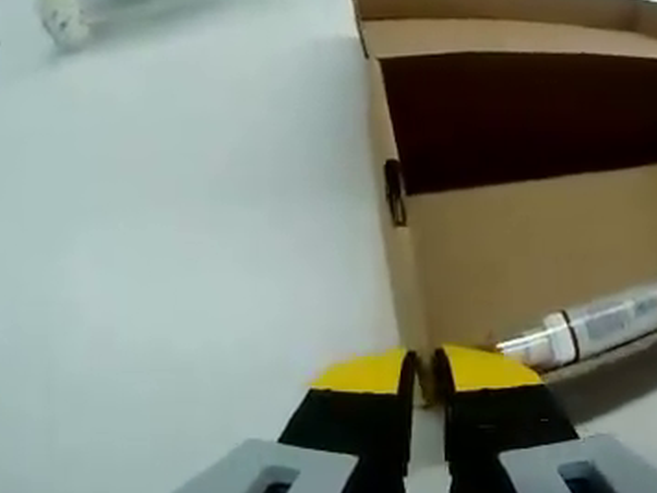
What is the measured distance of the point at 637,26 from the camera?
25.1cm

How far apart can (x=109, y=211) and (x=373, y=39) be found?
22.6 centimetres

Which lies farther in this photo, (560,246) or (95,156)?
(95,156)

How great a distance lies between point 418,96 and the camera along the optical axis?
0.190 m

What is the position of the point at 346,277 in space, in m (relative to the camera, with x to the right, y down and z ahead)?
(0.010, 0.018, 0.222)

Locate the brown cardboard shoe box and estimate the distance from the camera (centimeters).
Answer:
(563, 170), 22.6 centimeters

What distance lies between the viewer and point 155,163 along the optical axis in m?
0.276

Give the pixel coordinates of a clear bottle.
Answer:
(591,327)

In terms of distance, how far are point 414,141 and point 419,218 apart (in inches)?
1.82

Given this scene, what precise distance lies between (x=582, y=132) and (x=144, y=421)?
1.099ft

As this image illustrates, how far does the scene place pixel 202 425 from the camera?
197 mm

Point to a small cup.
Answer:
(65, 10)

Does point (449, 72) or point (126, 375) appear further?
point (126, 375)

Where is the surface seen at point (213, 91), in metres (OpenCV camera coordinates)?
(-0.103, -0.123, 0.301)

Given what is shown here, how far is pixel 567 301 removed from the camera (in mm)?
191

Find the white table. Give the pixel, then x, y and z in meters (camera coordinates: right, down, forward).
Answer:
(157,198), at (-0.125, -0.029, 0.262)

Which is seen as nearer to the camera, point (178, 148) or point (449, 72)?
point (449, 72)

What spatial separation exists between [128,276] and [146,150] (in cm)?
10.3

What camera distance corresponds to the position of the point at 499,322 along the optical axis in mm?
194

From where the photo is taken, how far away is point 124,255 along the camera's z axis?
0.247 meters

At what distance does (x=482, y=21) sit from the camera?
0.879 ft
